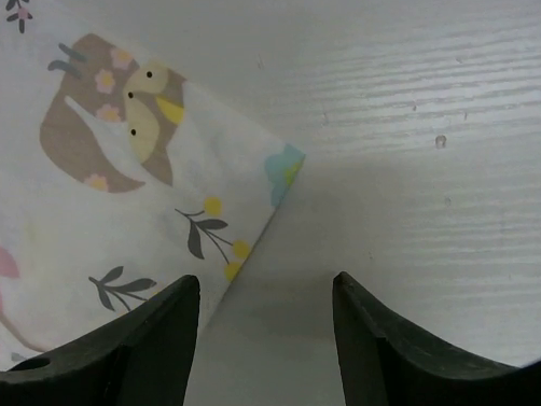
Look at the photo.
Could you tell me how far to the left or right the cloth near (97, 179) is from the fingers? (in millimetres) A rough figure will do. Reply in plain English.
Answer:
About 66 mm to the left.
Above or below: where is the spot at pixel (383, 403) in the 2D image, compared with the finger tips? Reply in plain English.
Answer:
The spot at pixel (383, 403) appears below the finger tips in the 2D image.
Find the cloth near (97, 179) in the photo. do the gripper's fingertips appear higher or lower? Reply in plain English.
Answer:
The gripper's fingertips are lower in the photo.
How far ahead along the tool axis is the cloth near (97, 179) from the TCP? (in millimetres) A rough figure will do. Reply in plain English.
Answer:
Still 40 mm.
